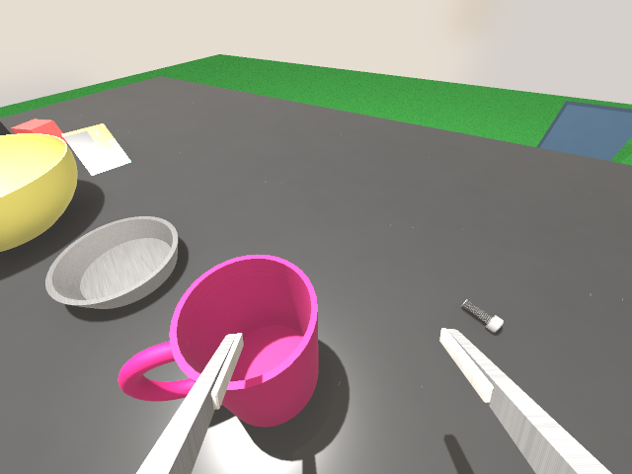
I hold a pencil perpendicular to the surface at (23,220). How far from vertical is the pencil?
62°
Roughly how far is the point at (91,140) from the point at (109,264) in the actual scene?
10 inches
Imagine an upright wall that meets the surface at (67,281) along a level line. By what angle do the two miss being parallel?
23°
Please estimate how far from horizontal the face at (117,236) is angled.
67°
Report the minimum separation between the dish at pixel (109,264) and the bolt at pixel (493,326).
10 inches
